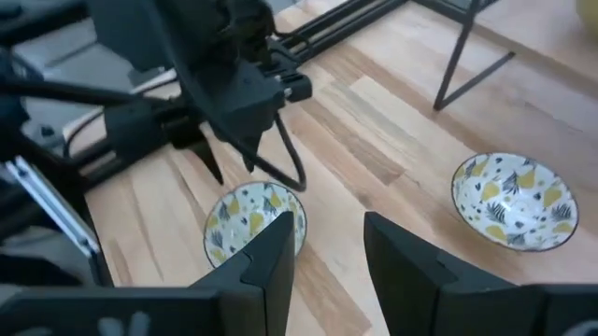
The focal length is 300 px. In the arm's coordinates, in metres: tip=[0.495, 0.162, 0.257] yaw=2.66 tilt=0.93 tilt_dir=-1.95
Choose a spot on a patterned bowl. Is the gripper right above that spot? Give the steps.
Patterned bowl: at (514, 201)
Going straight down, the gripper lands at: (342, 315)
Error right in the picture ~ 0.216 m
Error up in the picture ~ 0.120 m
Picture right, in the arm's axes = (cos(yaw), sin(yaw)) = (cos(2.66), sin(2.66)) = (-0.886, 0.463)
Picture up, in the arm's axes = (-sin(yaw), cos(yaw)) = (-0.463, -0.886)
Move = error right * picture right + error up * picture up = 0.216 * (-0.886, 0.463) + 0.120 * (-0.463, -0.886) = (-0.247, -0.006) m
New position = tip + move = (0.495, 0.162) + (-0.247, -0.006) = (0.248, 0.156) m
Distance to move = sqrt((-0.247)**2 + (-0.006)**2) = 0.247 m
Lined up (within 0.02 m)? 0.247 >= 0.02, so no
